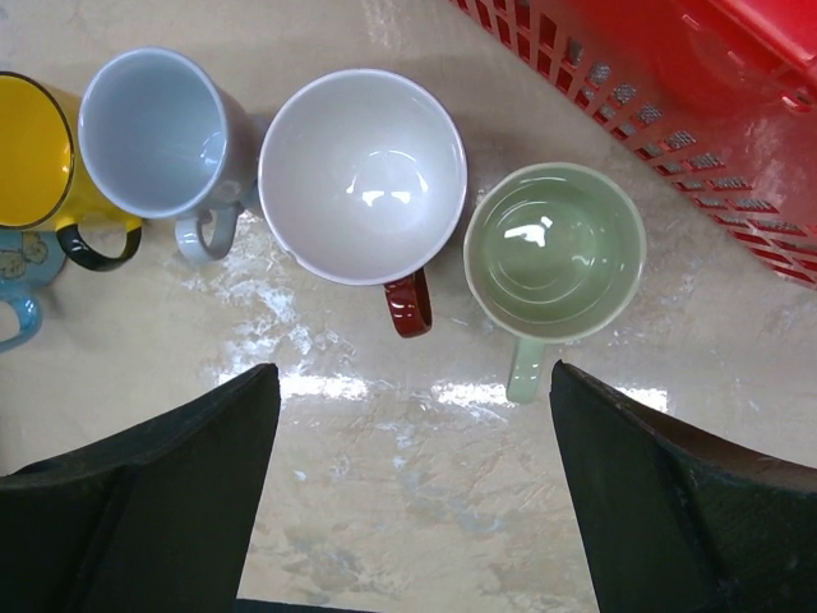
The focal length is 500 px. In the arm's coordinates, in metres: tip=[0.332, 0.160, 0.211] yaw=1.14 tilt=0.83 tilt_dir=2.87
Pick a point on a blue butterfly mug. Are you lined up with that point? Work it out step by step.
Blue butterfly mug: pixel (32, 258)
Going straight down, the gripper lands at: (466, 322)
Offset right in the image ≈ -0.302 m
Offset up in the image ≈ 0.044 m
Image right, in the arm's axes = (cos(yaw), sin(yaw)) = (cos(1.14), sin(1.14)) = (0.418, 0.909)
Image up, in the arm's axes = (-sin(yaw), cos(yaw)) = (-0.909, 0.418)
Move = offset right × image right + offset up × image up = -0.302 × (0.418, 0.909) + 0.044 × (-0.909, 0.418) = (-0.166, -0.256) m
Target = tip + move = (0.332, 0.160) + (-0.166, -0.256) = (0.166, -0.096) m
Length of the move = √((-0.166)² + (-0.256)²) = 0.305 m
Lined up (within 0.02 m)? 0.305 ≥ 0.02, so no
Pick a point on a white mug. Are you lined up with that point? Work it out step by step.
White mug: pixel (169, 143)
Going straight down, the gripper lands at: (466, 322)
Offset right in the image ≈ -0.180 m
Offset up in the image ≈ 0.113 m
Image right, in the arm's axes = (cos(yaw), sin(yaw)) = (cos(1.14), sin(1.14)) = (0.418, 0.909)
Image up, in the arm's axes = (-sin(yaw), cos(yaw)) = (-0.909, 0.418)
Move = offset right × image right + offset up × image up = -0.180 × (0.418, 0.909) + 0.113 × (-0.909, 0.418) = (-0.178, -0.116) m
Target = tip + move = (0.332, 0.160) + (-0.178, -0.116) = (0.154, 0.044) m
Length of the move = √((-0.178)² + (-0.116)²) = 0.212 m
Lined up (within 0.02 m)? 0.212 ≥ 0.02, so no
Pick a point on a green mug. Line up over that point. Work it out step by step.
Green mug: pixel (554, 236)
Going straight down, the gripper lands at: (466, 322)
Offset right in the image ≈ 0.056 m
Offset up in the image ≈ 0.057 m
Image right, in the arm's axes = (cos(yaw), sin(yaw)) = (cos(1.14), sin(1.14)) = (0.418, 0.909)
Image up, in the arm's axes = (-sin(yaw), cos(yaw)) = (-0.909, 0.418)
Move = offset right × image right + offset up × image up = 0.056 × (0.418, 0.909) + 0.057 × (-0.909, 0.418) = (-0.028, 0.075) m
Target = tip + move = (0.332, 0.160) + (-0.028, 0.075) = (0.304, 0.235) m
Length of the move = √((-0.028)² + 0.075²) = 0.080 m
Already lined up (within 0.02 m)? 0.080 ≥ 0.02, so no
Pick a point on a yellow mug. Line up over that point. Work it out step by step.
Yellow mug: pixel (49, 194)
Going straight down, the gripper lands at: (466, 322)
Offset right in the image ≈ -0.234 m
Offset up in the image ≈ 0.077 m
Image right, in the arm's axes = (cos(yaw), sin(yaw)) = (cos(1.14), sin(1.14)) = (0.418, 0.909)
Image up, in the arm's axes = (-sin(yaw), cos(yaw)) = (-0.909, 0.418)
Move = offset right × image right + offset up × image up = -0.234 × (0.418, 0.909) + 0.077 × (-0.909, 0.418) = (-0.168, -0.181) m
Target = tip + move = (0.332, 0.160) + (-0.168, -0.181) = (0.164, -0.021) m
Length of the move = √((-0.168)² + (-0.181)²) = 0.247 m
Already lined up (within 0.02 m)? 0.247 ≥ 0.02, so no
